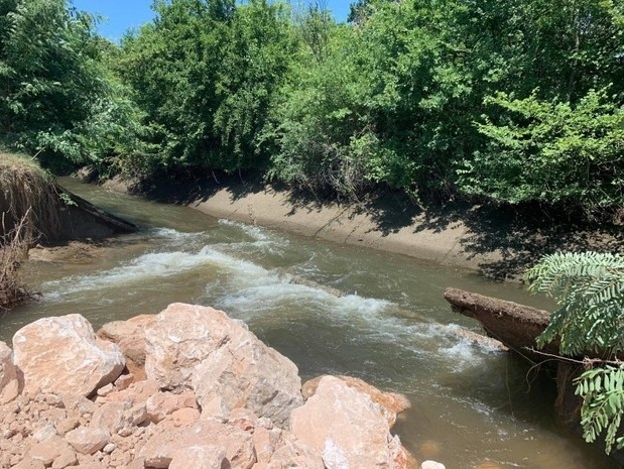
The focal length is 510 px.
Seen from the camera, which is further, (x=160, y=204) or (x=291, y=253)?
(x=160, y=204)

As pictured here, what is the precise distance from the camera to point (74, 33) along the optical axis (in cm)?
1265

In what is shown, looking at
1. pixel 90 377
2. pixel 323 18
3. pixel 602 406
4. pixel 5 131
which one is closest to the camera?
pixel 602 406

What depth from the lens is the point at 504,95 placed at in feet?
32.6

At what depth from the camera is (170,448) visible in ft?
11.7

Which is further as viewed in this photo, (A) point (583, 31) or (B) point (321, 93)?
(B) point (321, 93)

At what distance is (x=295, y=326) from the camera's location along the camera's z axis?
26.0ft

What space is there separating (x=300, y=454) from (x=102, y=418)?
5.11 ft

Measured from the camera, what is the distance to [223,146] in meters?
20.2

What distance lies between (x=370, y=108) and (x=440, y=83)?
8.54 ft

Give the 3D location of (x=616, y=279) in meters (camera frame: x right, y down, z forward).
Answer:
(1.87, 0.28, 3.16)

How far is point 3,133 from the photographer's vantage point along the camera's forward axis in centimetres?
1200

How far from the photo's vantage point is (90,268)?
10.9m

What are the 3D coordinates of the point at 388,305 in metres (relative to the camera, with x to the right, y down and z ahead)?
(1.34, 1.24, 9.02)

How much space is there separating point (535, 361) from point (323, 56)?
52.5ft

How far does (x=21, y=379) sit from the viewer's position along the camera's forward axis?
4414 mm

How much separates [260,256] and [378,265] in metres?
2.93

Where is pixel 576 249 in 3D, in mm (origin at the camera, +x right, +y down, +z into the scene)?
(5371, 307, 10456)

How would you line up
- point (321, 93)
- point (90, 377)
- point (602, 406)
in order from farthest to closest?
point (321, 93), point (90, 377), point (602, 406)

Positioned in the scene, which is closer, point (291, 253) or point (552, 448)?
point (552, 448)

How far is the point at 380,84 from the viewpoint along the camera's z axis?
44.7 feet

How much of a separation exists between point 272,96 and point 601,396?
55.9ft

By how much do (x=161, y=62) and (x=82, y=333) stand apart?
17.8m
